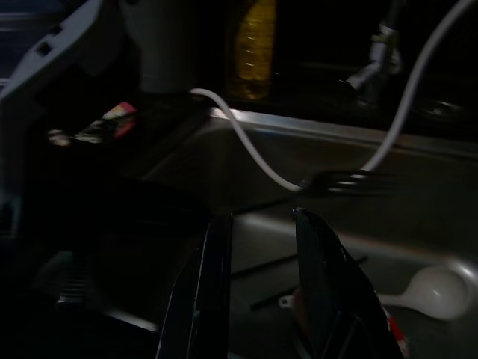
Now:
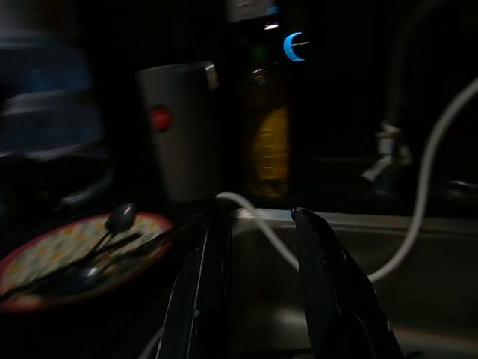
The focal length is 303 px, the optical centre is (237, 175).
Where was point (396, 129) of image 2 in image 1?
[393, 32]
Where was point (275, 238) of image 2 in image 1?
[247, 140]
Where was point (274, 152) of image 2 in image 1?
[257, 48]
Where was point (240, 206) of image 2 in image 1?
[216, 105]
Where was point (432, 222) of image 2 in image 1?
[408, 139]
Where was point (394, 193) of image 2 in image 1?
[376, 106]
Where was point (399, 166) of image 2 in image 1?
[387, 74]
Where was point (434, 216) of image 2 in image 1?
[410, 133]
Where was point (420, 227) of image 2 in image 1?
[394, 143]
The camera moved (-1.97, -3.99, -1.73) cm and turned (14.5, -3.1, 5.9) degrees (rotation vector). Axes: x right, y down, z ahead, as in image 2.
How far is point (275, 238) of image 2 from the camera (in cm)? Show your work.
Same point in image 1: (247, 140)
Lens distortion: small
Without the rotation = (247, 140) rotated by (-14.5, 3.1, -5.9) degrees = (264, 215)
Shift in y = 215 − 238 = -23 px
Pixels from centre = 215 − 175 = 40 px
Depth = (focal length × move down − pixels from centre × move ahead) / shift = (303 × (-3.99) − 40 × (-1.73)) / (-23) = (-1208.97 − (-69.2)) / (-23) = -1139.77 / (-23) = 49.6 cm
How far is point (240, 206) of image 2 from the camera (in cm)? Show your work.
Same point in image 1: (216, 105)
Lens distortion: small
Without the rotation = (216, 105) rotated by (-14.5, 3.1, -5.9) degrees = (230, 184)
Shift in y = 184 − 206 = -22 px
Pixels from centre = 184 − 175 = 9 px
Depth = (focal length × move down − pixels from centre × move ahead) / shift = (303 × (-3.99) − 9 × (-1.73)) / (-22) = (-1208.97 − (-15.57)) / (-22) = -1193.4 / (-22) = 54.2 cm
